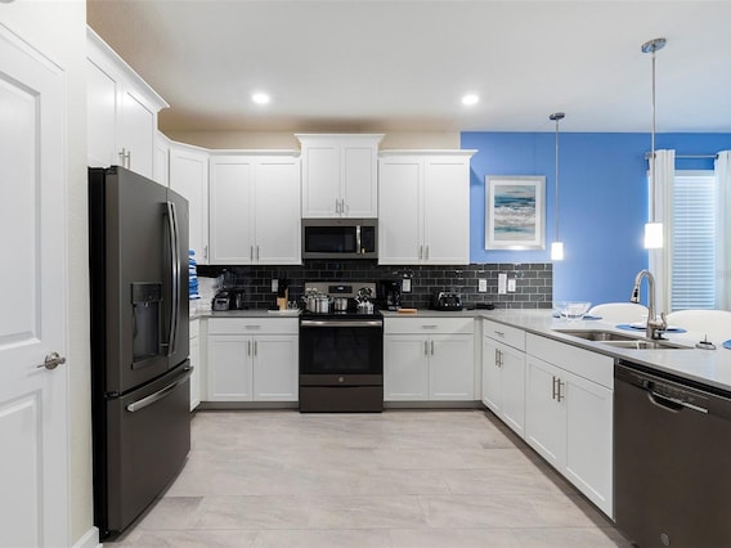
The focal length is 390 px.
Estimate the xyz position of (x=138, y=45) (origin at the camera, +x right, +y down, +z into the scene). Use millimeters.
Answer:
(-1513, -1520, 2562)

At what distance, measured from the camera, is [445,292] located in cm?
420

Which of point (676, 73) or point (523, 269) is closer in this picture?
point (676, 73)

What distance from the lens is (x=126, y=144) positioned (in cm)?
223

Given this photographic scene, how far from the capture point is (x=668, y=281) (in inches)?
164

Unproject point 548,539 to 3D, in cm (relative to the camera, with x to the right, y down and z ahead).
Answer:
(88, 128, 193)

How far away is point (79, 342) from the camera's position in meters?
1.66

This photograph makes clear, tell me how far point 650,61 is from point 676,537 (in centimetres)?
297

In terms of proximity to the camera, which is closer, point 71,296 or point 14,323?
point 14,323

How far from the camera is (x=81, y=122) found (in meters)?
1.70

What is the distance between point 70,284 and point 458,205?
3292 millimetres

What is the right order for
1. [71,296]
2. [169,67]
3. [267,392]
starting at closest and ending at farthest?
[71,296], [169,67], [267,392]

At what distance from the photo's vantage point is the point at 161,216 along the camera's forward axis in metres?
2.13

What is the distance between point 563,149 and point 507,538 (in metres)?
3.79

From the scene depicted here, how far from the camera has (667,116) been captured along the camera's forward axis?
12.8 ft

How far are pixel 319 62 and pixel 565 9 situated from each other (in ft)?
5.09

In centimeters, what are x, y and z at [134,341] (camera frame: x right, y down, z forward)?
(-114, 33, 189)

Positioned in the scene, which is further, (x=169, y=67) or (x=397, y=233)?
(x=397, y=233)

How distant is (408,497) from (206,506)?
1130mm

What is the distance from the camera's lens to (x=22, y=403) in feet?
4.46

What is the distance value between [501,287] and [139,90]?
3.66 m

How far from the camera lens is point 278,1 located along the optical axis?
2.18 m

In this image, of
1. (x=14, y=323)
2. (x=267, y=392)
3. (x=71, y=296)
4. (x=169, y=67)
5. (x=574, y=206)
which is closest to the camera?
(x=14, y=323)
